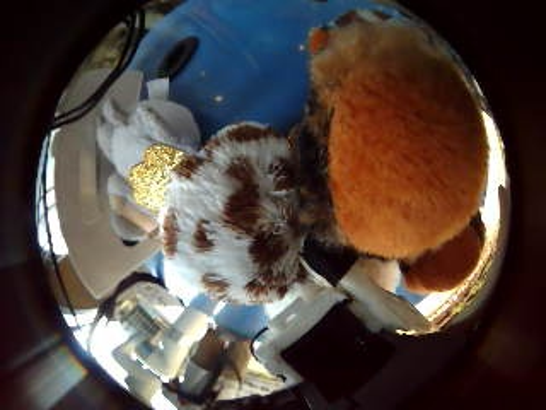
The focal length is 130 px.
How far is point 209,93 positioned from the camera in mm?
90

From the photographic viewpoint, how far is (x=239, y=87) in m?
0.084

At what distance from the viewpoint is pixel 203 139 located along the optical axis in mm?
106

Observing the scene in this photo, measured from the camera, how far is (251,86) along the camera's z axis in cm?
8.2
